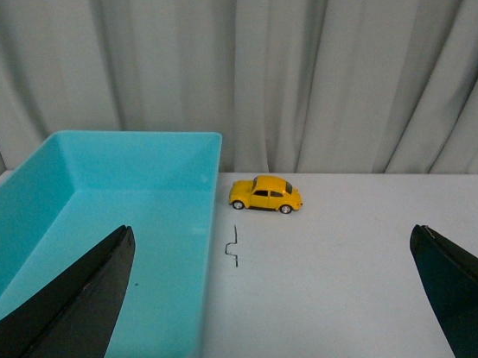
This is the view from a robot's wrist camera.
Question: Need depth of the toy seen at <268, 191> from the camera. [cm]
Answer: 48.8 centimeters

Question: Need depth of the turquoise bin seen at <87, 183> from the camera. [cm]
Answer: 53.6 centimeters

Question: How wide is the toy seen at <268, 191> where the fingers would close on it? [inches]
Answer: 1.9 inches

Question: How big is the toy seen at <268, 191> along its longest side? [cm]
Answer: 10.3 centimeters

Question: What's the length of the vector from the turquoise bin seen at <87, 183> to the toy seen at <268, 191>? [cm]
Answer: 28.1 centimeters

